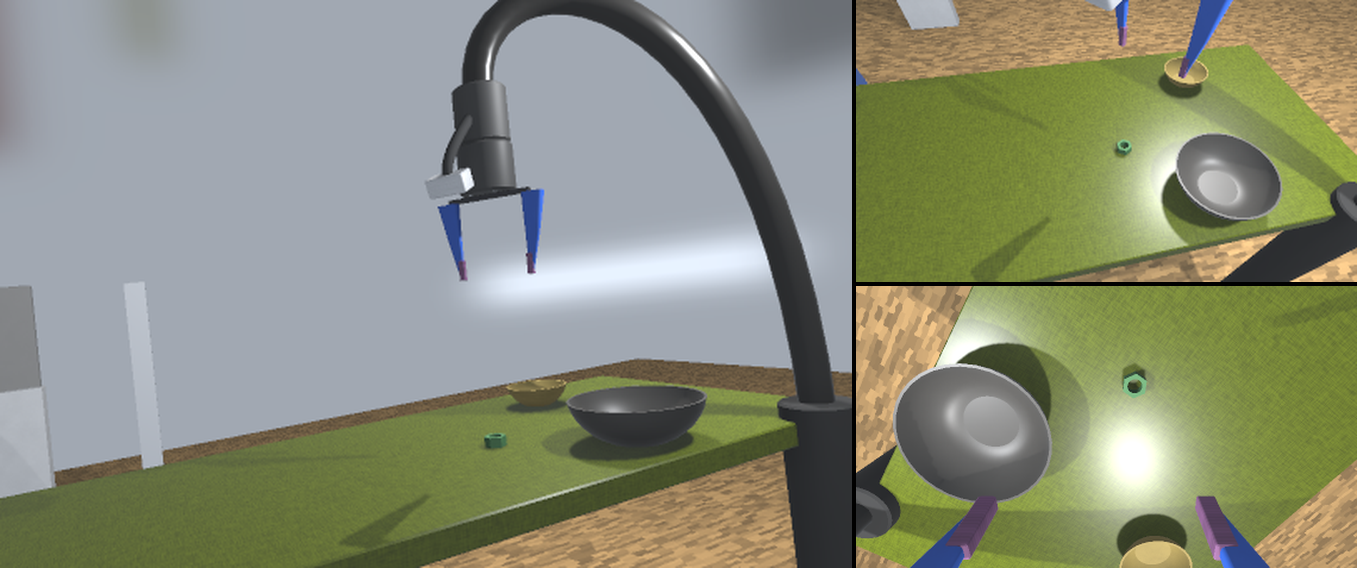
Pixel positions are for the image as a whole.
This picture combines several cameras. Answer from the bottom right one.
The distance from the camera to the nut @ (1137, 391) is 331 millimetres.
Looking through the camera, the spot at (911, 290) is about 992 millimetres away.
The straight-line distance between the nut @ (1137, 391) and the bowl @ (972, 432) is 213 millimetres.
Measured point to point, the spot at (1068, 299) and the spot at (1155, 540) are 327 millimetres apart.
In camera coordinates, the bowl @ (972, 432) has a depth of 364 millimetres.
